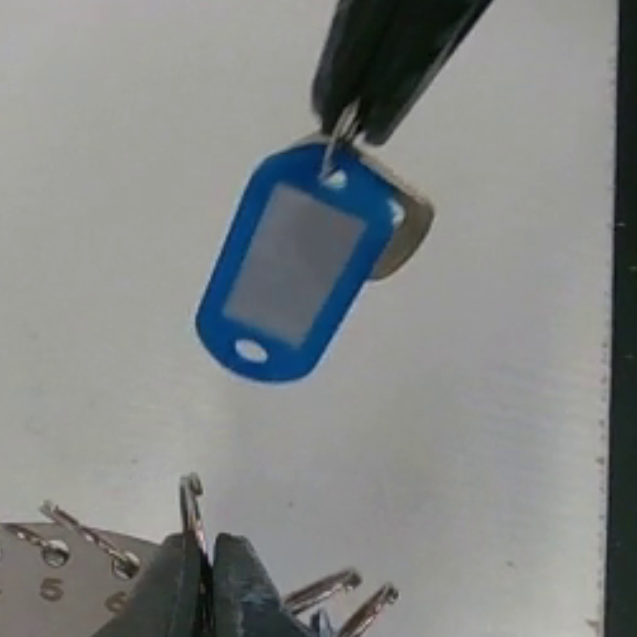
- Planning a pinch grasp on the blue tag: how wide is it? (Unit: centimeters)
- That'd be about 2.1 cm.
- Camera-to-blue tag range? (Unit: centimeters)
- Approximately 14.5 cm.
